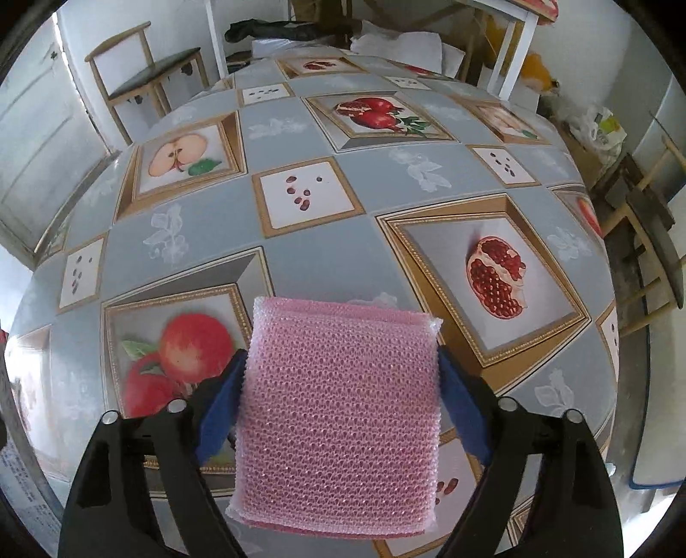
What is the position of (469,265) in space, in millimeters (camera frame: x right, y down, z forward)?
(85, -12, 158)

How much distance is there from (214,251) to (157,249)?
0.165 ft

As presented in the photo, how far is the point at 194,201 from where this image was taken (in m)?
0.176

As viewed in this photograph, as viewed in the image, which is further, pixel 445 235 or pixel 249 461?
pixel 445 235

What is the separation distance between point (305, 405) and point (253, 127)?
0.254 meters

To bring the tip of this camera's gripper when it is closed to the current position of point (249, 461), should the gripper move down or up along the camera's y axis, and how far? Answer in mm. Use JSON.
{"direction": "down", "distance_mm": 30}

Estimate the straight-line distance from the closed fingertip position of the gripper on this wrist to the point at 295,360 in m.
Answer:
0.036

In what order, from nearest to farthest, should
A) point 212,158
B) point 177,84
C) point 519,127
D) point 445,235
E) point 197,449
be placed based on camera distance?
1. point 197,449
2. point 445,235
3. point 212,158
4. point 519,127
5. point 177,84

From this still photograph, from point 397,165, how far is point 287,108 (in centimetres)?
15.0

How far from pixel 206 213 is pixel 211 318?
3.25 inches

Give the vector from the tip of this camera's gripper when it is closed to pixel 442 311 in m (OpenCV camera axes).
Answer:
(0.058, -0.021, 0.014)

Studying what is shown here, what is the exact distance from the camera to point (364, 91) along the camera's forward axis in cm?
27.3

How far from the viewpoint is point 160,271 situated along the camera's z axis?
0.486 feet

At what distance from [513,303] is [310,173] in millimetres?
173

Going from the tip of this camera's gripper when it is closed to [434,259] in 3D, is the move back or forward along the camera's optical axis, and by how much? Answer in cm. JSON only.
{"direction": "forward", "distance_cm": 2.9}

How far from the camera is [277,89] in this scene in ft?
0.893

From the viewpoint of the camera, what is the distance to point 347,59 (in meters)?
0.358

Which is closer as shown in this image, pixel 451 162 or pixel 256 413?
pixel 256 413

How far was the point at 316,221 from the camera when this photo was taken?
168 millimetres

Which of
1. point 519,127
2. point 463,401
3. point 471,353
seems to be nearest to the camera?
point 463,401

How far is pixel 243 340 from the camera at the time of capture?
132mm

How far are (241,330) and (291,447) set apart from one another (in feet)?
0.236

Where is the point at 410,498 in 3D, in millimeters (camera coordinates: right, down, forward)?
(26, 81, 72)

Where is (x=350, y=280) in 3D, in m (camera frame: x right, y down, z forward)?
(0.006, -0.002, 0.150)

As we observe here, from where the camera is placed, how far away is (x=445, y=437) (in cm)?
11.1

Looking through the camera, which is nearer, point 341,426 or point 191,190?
point 341,426

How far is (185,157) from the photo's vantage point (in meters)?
0.202
